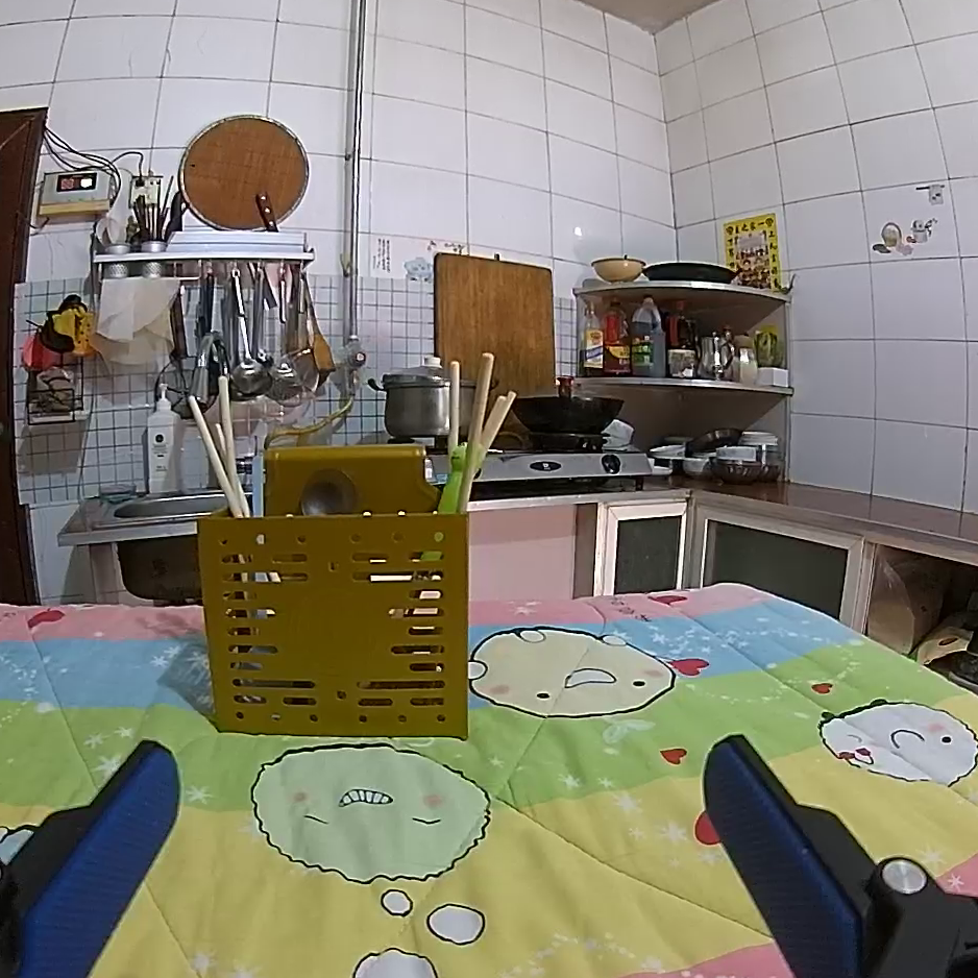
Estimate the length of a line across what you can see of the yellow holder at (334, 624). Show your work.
Actual size ≈ 14.8 cm
Edges: (206, 626), (467, 626)
Size in pixels = 467 - 206 = 261 px
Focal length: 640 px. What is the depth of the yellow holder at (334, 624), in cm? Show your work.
Distance = focal length × actual size / size in pixels = 640 × 14.8 / 261 = 36.3 cm
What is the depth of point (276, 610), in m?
0.349
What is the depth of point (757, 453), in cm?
184.5
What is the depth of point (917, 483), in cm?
149.9
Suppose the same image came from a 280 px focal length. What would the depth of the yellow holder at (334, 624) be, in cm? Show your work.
Distance = focal length × actual size / size in pixels = 280 × 14.8 / 261 = 15.9 cm
